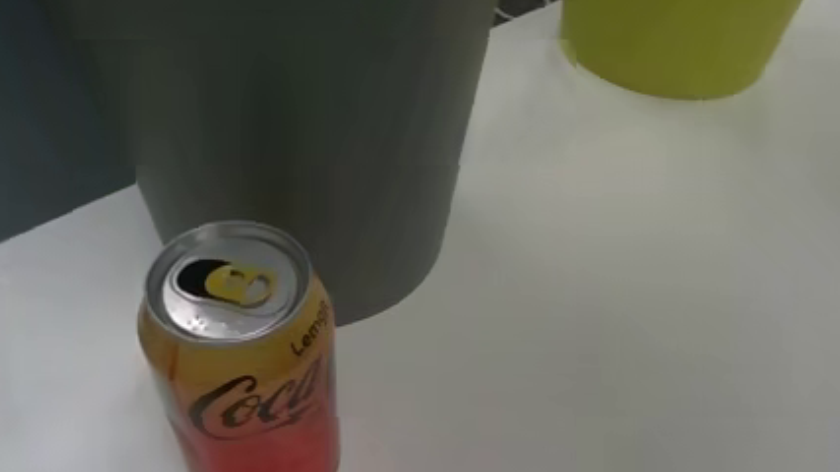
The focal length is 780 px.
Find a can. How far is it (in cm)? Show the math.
Location: (240, 345)
Endpoints: (164, 401), (333, 337)
Span in pixels = √((333 − 164)² + (401 − 337)²) = 181 px
True span ≈ 6.0 cm
Depth = focal length × true span / span in pixels = 780 × 6.0 / 181 = 25.9 cm
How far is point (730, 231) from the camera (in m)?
0.465
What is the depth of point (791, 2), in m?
0.512
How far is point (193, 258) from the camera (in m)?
0.262
